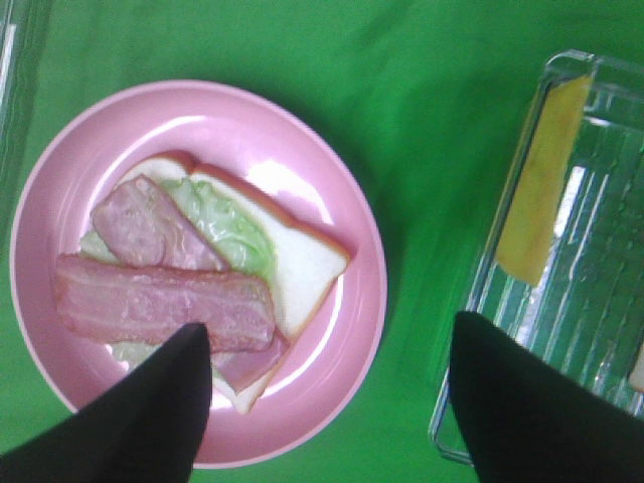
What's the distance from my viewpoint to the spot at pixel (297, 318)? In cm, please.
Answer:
The camera sees the spot at pixel (297, 318) at a depth of 28 cm.
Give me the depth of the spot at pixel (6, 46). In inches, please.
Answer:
Along the camera's viewing axis, the spot at pixel (6, 46) is 12 in out.
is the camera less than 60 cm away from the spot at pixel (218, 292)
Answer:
Yes.
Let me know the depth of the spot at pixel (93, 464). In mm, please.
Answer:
In this image, the depth of the spot at pixel (93, 464) is roughly 65 mm.
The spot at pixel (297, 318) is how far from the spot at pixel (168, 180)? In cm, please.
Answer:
A straight line from the spot at pixel (168, 180) to the spot at pixel (297, 318) would be 10 cm long.
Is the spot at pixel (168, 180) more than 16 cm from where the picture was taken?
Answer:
Yes.
